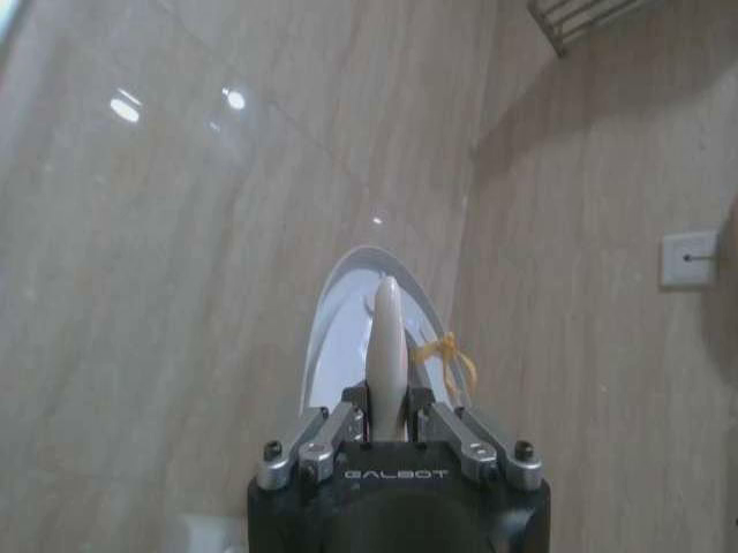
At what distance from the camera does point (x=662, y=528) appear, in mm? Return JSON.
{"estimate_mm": 688}

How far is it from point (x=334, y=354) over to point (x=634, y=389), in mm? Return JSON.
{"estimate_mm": 672}

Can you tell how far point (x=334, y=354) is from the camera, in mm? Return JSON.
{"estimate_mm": 510}

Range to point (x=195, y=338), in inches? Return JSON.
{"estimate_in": 26.7}

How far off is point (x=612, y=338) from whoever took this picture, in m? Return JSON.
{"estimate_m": 0.841}

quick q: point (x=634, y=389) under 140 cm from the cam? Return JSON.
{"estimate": true}

